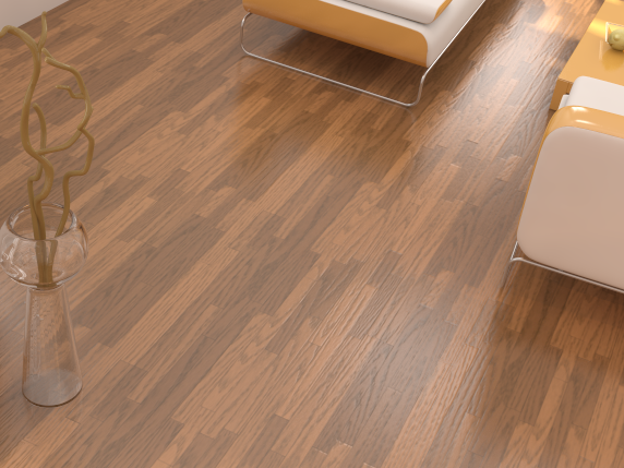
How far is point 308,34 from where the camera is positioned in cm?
428

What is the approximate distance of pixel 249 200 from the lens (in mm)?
3272

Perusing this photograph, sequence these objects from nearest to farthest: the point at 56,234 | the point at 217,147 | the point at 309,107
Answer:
the point at 56,234, the point at 217,147, the point at 309,107

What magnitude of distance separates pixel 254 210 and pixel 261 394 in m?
0.81

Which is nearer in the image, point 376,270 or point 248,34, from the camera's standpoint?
point 376,270

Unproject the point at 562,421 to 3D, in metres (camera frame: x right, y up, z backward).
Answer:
(0.68, -0.51, -2.64)

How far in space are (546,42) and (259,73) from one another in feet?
4.76

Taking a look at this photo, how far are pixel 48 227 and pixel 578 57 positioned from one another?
2573mm

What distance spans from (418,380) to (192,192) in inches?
41.4

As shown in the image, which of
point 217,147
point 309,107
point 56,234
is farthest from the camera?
point 309,107

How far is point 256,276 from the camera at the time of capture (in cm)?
297

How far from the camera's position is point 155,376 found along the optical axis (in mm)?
2617

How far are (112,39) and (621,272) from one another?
2328mm

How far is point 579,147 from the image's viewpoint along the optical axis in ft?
8.62

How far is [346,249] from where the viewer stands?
312 cm

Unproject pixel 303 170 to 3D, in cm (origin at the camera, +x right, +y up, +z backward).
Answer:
(-3, 23, -344)

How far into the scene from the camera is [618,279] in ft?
9.26

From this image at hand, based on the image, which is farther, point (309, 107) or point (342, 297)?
point (309, 107)

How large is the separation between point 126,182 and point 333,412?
1.17 metres

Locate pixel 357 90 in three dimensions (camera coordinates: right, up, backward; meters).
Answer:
(0.19, 0.59, -3.93)

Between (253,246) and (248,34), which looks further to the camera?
(248,34)

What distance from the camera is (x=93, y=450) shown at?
2415 mm

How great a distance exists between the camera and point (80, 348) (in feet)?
8.76
